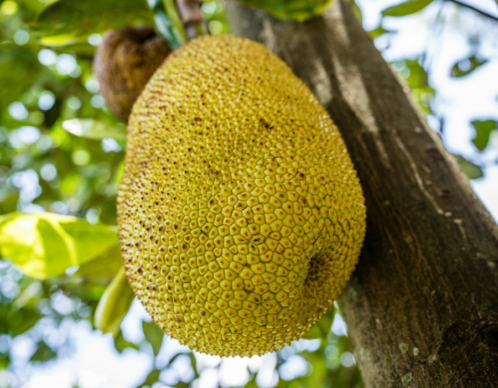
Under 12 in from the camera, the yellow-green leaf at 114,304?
No
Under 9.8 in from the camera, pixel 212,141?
No
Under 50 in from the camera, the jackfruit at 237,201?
Yes
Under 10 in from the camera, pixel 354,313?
No
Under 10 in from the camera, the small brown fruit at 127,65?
No
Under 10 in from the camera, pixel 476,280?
No
